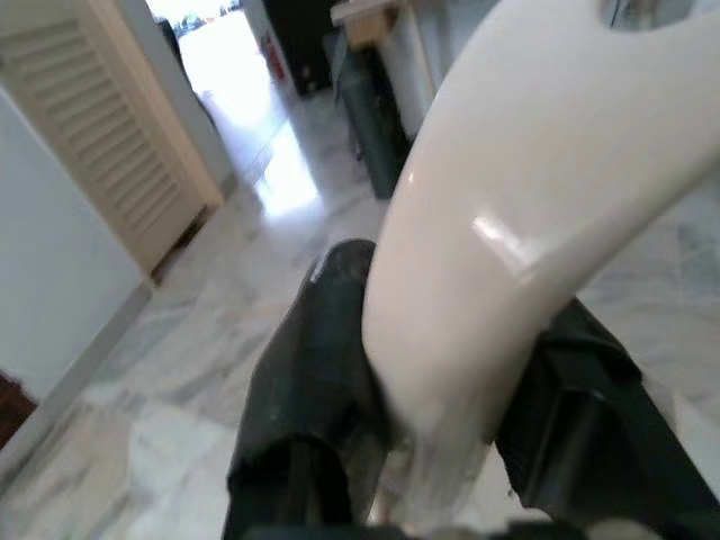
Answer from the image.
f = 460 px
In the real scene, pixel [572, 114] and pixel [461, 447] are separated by 2 in, point to point.
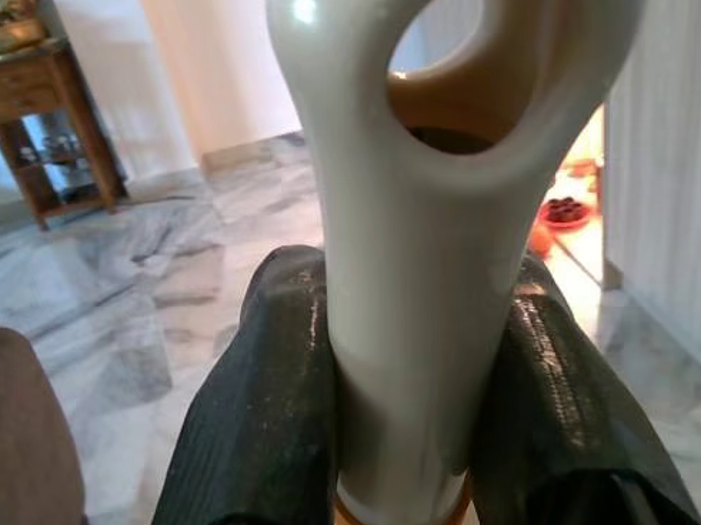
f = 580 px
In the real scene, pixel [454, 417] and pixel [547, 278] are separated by 1 in, point to point.
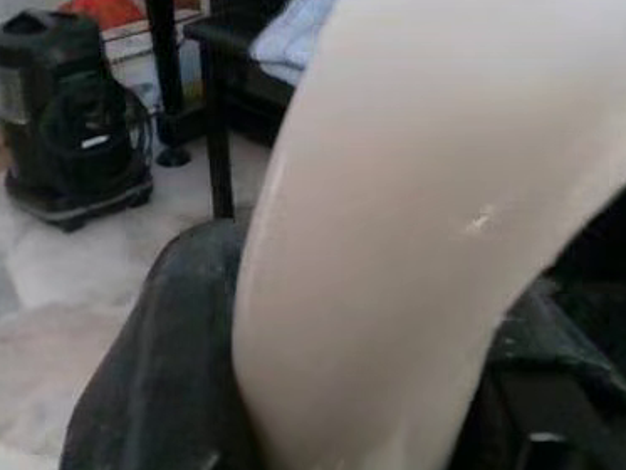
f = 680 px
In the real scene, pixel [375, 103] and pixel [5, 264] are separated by 54 in, point to point.
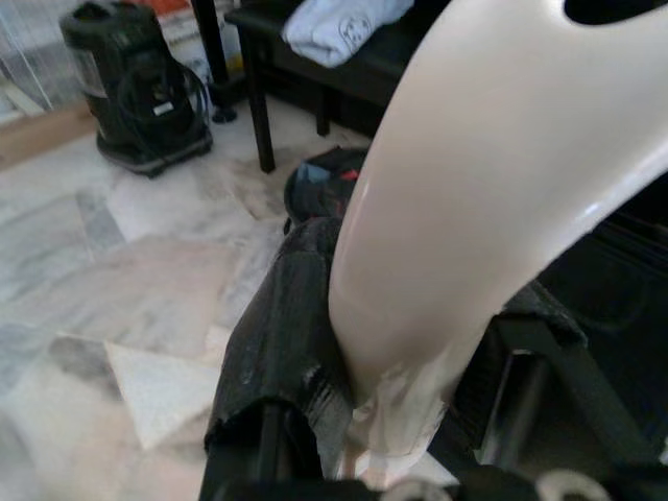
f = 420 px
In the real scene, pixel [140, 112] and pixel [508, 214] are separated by 46 in, point to point.
